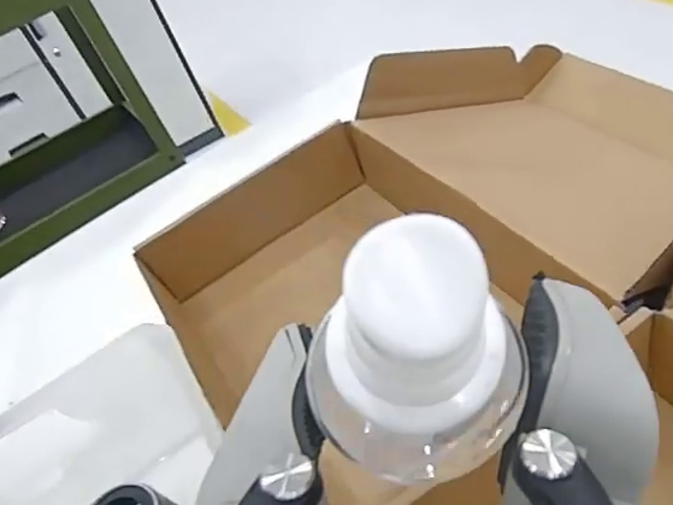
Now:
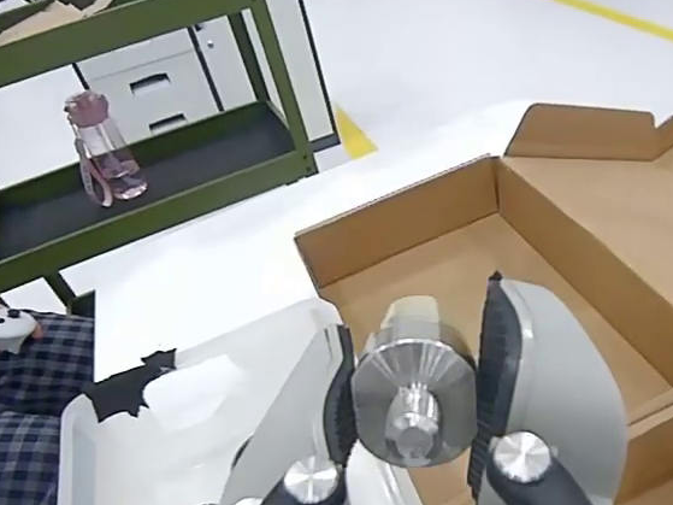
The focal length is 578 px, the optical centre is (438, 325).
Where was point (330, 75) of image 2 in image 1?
[198, 65]
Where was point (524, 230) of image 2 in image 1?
[395, 199]
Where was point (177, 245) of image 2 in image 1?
[19, 284]
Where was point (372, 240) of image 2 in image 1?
[227, 239]
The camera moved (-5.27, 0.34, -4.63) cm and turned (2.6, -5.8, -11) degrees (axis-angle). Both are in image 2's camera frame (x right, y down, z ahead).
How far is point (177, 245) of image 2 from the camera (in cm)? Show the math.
Match in image 1: (19, 284)
Lens distortion: too large to triangulate
Estimated depth ≈ 68.4 cm
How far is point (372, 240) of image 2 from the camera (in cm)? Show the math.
Match in image 1: (227, 239)
Lens distortion: small
Without the rotation = (227, 239) rotated by (-2.6, 5.8, 11) degrees = (309, 236)
Parallax in x = 309 - 372 = -63 px
Pixels from centre = 309 - 438 = -129 px
Depth = (focal length × move right - pixels from centre × move ahead) / parallax = (578 × (-5.27) - (-129) × (-4.63)) / (-63) = (-3046.06 - 597.27) / (-63) = -3643.33 / (-63) = 57.8 cm
